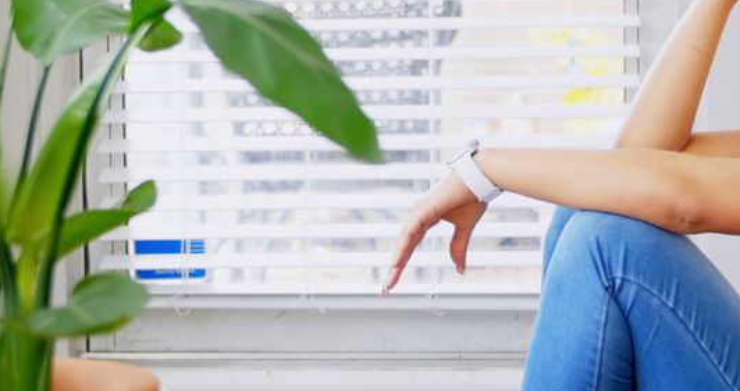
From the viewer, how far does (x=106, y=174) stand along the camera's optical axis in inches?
109

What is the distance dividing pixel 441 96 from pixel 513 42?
0.59 feet

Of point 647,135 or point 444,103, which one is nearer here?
point 647,135

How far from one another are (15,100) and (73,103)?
1.77 metres

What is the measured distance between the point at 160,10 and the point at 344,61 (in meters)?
1.83

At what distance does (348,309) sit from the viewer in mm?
2745

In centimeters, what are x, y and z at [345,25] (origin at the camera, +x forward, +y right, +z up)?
(265, -5, 34)

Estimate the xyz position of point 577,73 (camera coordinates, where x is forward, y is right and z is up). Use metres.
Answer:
(2.65, 0.42, 0.24)

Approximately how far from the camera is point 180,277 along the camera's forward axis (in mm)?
2733

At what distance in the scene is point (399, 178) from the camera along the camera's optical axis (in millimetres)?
2676

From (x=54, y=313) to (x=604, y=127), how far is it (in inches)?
78.7

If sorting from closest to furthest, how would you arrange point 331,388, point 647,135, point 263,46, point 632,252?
1. point 263,46
2. point 632,252
3. point 647,135
4. point 331,388

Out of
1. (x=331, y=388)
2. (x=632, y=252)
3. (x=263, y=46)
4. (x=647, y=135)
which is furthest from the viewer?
(x=331, y=388)

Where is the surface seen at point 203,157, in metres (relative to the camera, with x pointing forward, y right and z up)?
(2.74, -0.34, 0.08)

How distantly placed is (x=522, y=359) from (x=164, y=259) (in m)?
0.76

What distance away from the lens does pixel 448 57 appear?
2629 millimetres

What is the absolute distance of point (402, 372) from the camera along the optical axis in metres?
2.62

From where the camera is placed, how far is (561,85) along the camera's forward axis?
103 inches

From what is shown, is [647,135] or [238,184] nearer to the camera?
[647,135]

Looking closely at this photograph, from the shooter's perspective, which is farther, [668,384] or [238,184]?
[238,184]

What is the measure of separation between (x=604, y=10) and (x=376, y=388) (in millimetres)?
887

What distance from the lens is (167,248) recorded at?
275 centimetres

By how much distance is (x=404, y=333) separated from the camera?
9.05ft
